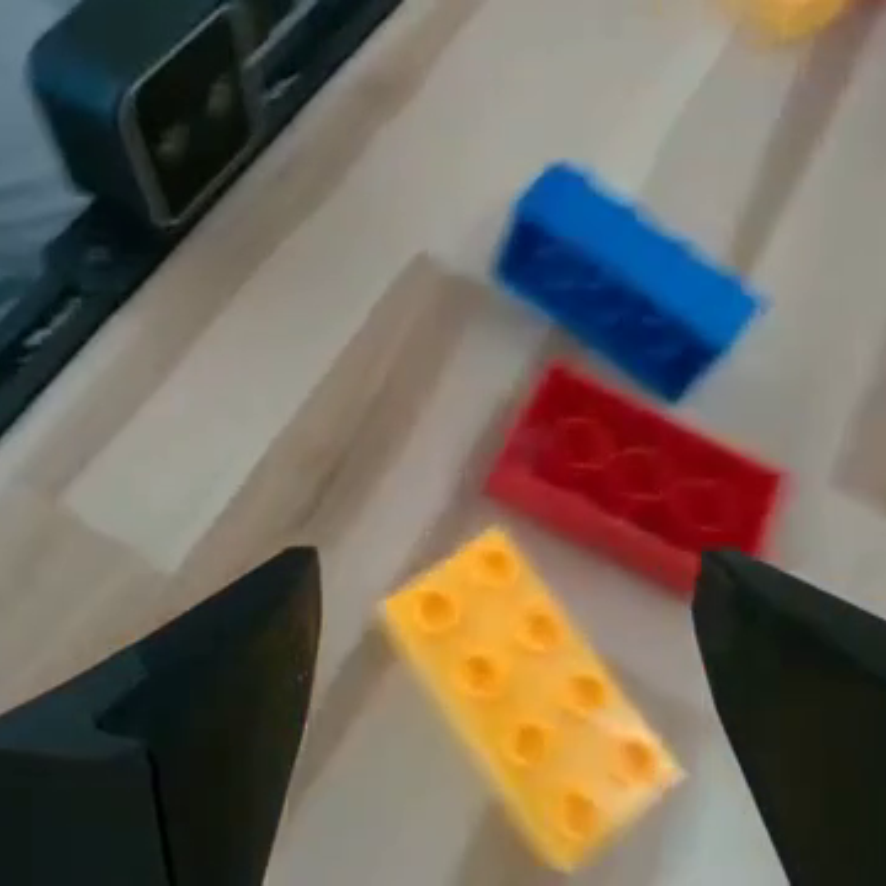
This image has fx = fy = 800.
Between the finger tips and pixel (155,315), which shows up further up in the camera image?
pixel (155,315)
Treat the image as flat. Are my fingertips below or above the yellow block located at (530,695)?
above
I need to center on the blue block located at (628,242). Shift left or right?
right
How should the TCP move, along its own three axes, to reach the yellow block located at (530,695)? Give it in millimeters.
8 right; 48 down; 36 forward
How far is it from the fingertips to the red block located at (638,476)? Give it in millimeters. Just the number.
81
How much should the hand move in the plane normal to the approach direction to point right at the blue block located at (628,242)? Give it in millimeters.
35 right; 33 up
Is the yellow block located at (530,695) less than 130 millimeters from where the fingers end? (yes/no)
yes
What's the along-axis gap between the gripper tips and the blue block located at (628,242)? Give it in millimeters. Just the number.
102
